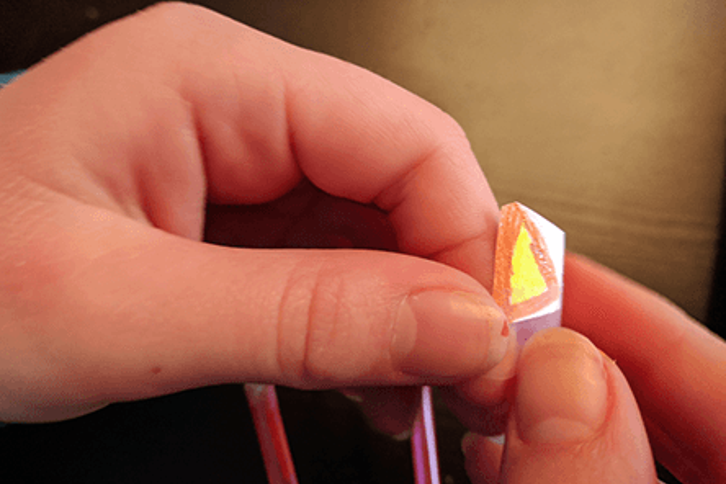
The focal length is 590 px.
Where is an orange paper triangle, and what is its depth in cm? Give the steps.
Location: (522, 265)
Opposite edges: (514, 203), (528, 314)
Span in the image = √((528 - 514)² + (314 - 203)²) = 112 px
Real span ≈ 1.6 cm
Depth = focal length · real span / span in the image = 590 · 1.6 / 112 = 8.4 cm
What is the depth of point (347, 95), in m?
0.10
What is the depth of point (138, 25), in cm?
8.6
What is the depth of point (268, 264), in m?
0.07
